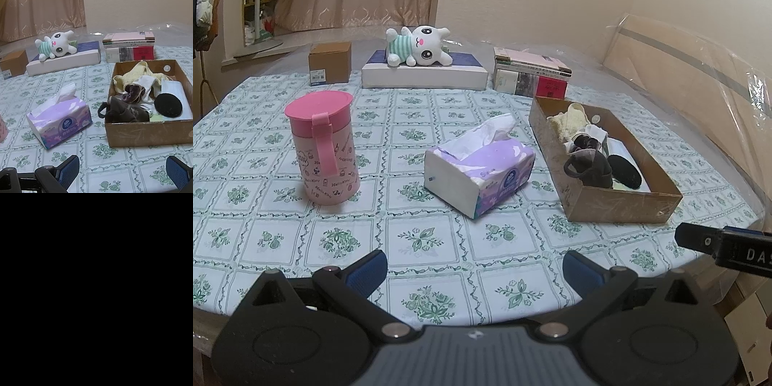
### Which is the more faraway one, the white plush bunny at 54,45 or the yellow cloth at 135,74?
Looks like the white plush bunny.

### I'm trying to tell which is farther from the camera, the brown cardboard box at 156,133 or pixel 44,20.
Pixel 44,20, by depth.

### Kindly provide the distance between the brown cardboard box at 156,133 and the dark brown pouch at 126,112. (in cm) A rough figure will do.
roughly 7 centimetres

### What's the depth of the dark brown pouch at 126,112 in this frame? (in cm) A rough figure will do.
33 centimetres from the camera.

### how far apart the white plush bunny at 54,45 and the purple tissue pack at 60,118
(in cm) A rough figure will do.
About 51 centimetres apart.

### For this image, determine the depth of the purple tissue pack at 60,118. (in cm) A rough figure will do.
Depth: 38 centimetres.

